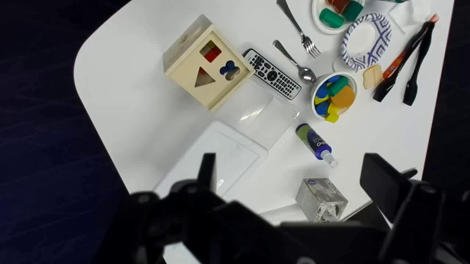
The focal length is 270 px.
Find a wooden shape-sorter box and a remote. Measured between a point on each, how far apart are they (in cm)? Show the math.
Wooden shape-sorter box: at (204, 65), depth ≈ 56.7 cm
Remote: at (268, 72), depth ≈ 72.5 cm
Offset across the image ≈ 15.4 cm
Depth offset = 72.5 - 56.7 = 15.8 cm
Total distance = sqrt(offset across the image^2 + depth offset^2) = sqrt(15.4^2 + 15.8^2) = 22.1 cm
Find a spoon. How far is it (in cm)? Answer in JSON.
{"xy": [307, 76], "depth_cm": 77.2}
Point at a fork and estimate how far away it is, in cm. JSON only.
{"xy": [310, 48], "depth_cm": 73.6}
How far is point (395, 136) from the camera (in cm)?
100.3
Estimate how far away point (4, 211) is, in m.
1.611
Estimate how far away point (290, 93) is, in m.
0.783
